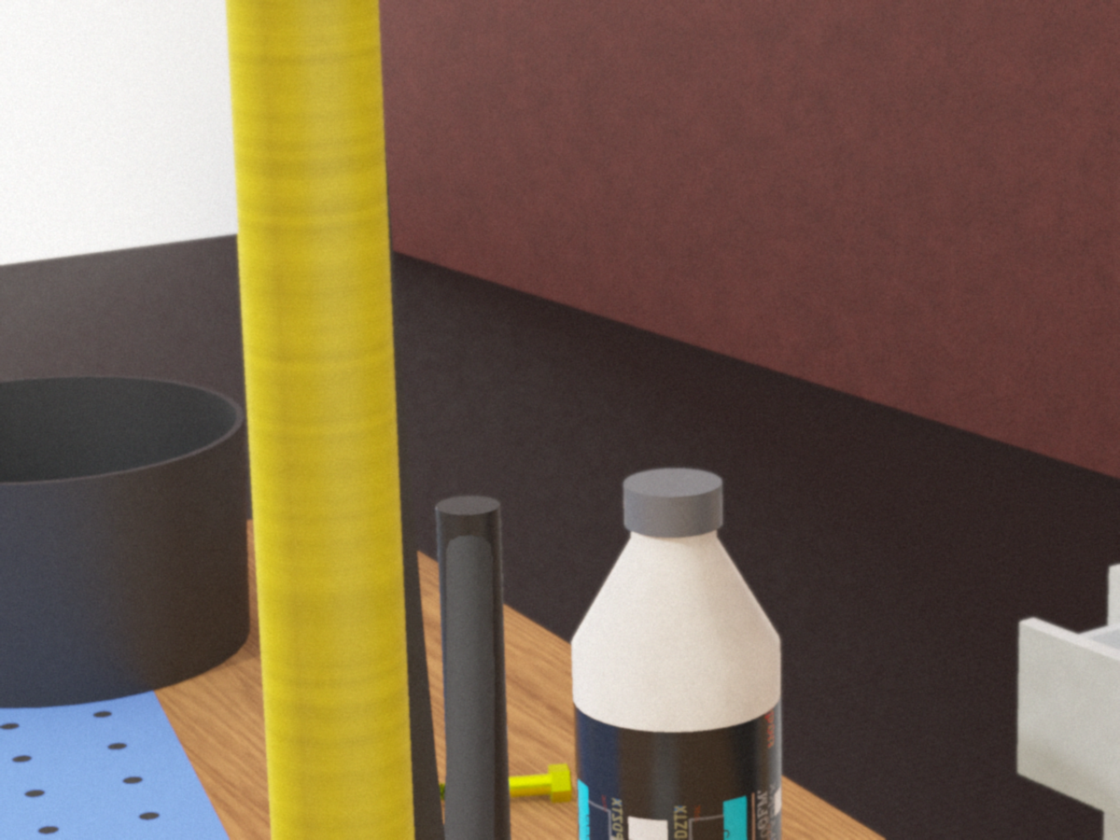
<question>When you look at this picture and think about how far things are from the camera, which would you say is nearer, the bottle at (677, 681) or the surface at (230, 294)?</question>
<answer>the bottle at (677, 681)</answer>
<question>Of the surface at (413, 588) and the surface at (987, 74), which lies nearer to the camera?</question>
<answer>the surface at (413, 588)</answer>
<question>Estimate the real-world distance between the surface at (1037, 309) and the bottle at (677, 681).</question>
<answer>3.53 m</answer>
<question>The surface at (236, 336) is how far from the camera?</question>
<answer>5.24 m</answer>
